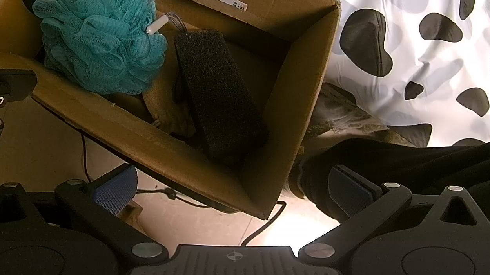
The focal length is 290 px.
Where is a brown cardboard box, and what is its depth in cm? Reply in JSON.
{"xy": [280, 40], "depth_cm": 28.0}
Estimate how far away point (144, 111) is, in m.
0.30
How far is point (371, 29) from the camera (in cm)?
26.1
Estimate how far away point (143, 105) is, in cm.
29.8
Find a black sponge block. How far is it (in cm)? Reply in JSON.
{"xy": [228, 121], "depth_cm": 20.4}
